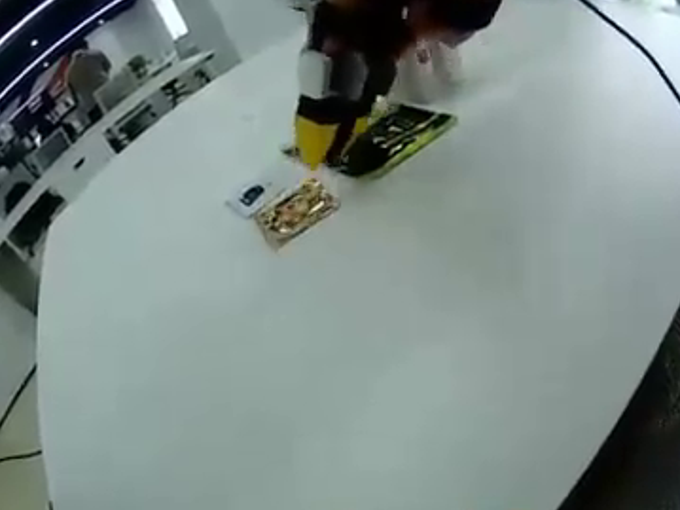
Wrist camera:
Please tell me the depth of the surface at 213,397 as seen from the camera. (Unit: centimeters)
I'd say 22.7 cm.
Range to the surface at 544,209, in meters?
0.230 m or so.
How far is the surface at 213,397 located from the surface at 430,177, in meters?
About 0.216 m.
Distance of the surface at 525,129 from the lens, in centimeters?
Maybe 30.2 cm.
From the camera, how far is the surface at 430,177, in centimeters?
It's roughly 29.5 cm from the lens.
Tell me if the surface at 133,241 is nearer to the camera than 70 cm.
Yes
